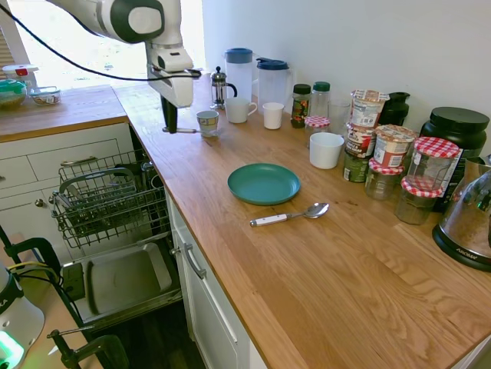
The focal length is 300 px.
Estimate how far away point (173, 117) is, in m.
0.758
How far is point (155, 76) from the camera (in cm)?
73.2
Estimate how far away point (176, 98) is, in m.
0.654
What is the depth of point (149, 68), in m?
0.755
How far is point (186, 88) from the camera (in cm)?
65.6
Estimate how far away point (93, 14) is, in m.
0.572
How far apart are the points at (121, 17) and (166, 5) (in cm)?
10.7
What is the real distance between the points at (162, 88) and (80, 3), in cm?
21.9
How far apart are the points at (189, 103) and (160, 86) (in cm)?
10.3
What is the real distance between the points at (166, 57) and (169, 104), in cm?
12.6
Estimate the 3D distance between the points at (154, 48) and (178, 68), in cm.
7.0
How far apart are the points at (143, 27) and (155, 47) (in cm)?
7.1
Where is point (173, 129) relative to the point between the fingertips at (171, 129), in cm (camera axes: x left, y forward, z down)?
-0.8, -1.0, 0.2
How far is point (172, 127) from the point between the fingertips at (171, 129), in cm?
1.7
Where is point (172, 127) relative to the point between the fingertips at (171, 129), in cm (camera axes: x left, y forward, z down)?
-0.6, -1.7, -0.3
